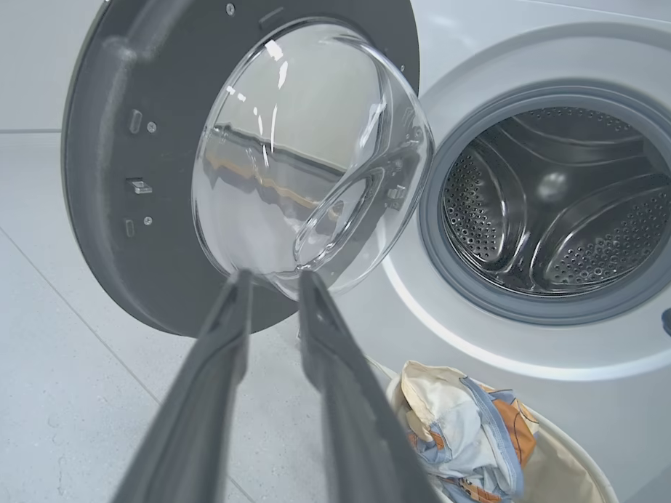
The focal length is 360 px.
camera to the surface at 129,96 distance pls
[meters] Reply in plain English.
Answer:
The surface at 129,96 is at a depth of 0.217 meters.
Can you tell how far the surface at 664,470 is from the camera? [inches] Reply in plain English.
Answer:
In this image, the depth of the surface at 664,470 is roughly 21.0 inches.
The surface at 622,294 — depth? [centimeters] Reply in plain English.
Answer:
In camera coordinates, the surface at 622,294 has a depth of 51.7 centimeters.
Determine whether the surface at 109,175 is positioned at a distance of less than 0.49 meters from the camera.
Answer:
Yep
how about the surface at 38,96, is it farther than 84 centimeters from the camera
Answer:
Yep
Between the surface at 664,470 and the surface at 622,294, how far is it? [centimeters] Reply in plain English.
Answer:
The straight-line distance between the surface at 622,294 and the surface at 664,470 is 25.9 centimeters.
